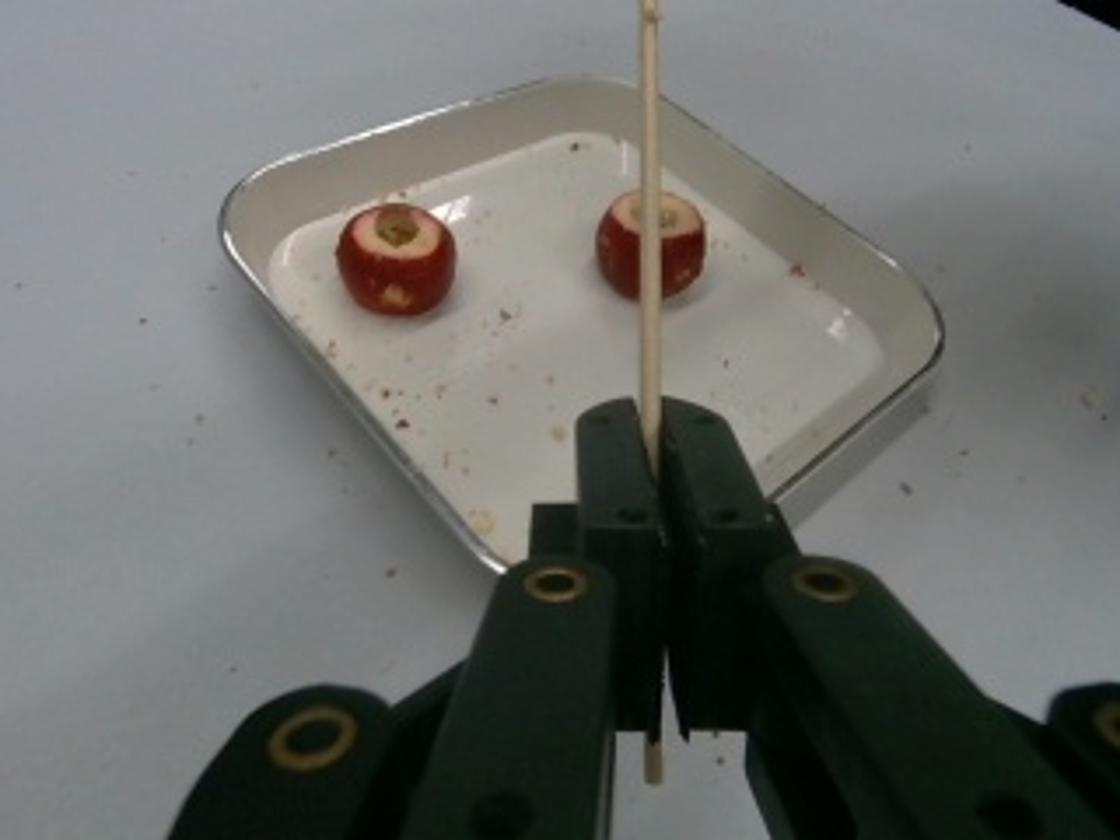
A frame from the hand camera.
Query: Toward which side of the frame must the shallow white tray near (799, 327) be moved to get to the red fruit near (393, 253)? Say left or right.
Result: left
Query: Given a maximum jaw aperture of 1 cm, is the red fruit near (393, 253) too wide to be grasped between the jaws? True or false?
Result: true
